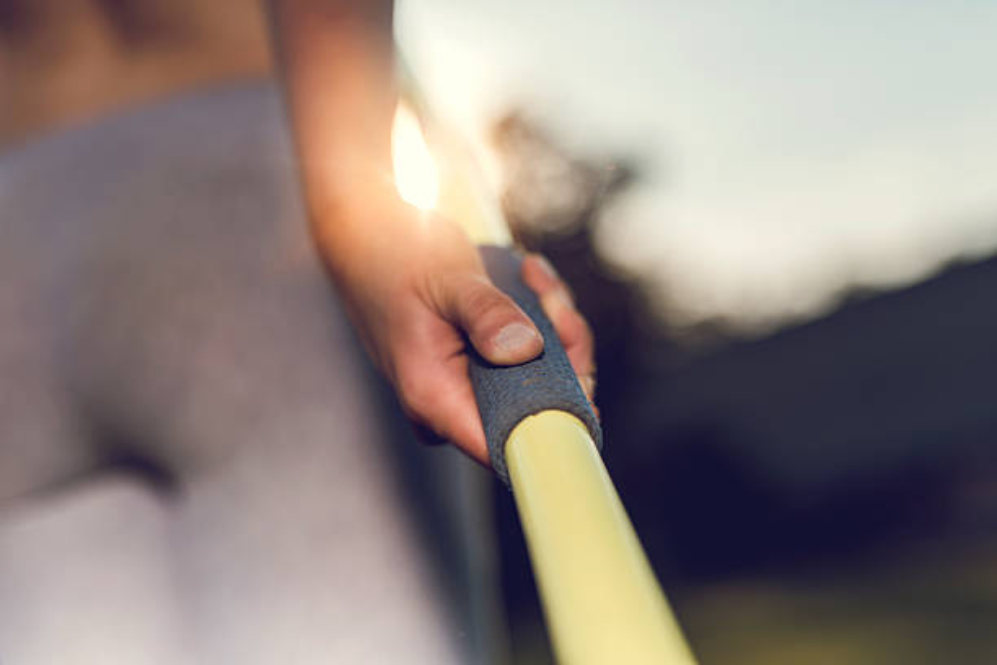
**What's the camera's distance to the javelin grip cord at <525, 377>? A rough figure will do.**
46 cm.

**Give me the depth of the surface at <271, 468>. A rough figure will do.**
57 cm.

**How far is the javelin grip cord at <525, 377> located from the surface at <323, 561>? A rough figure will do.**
15 cm.

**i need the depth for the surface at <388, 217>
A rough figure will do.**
55 cm.

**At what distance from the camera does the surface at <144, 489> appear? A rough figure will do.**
58 cm.

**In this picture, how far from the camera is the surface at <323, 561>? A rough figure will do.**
56 cm.

